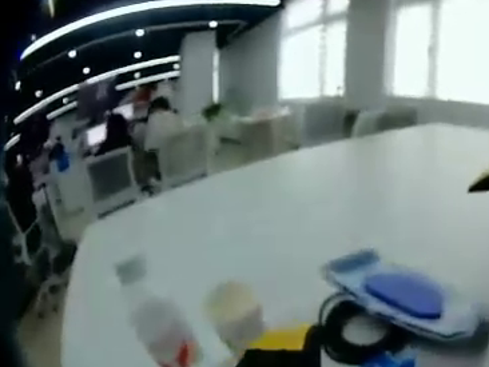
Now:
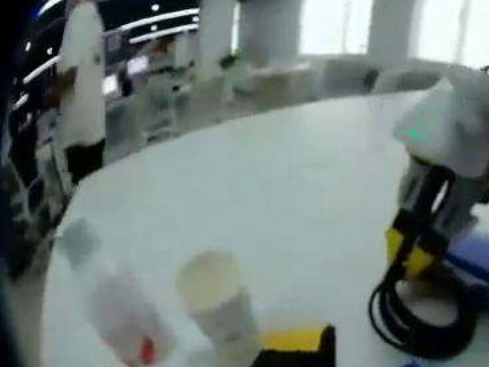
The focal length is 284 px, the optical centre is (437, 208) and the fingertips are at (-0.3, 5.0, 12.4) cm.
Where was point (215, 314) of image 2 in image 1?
[237, 329]
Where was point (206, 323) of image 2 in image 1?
[229, 336]
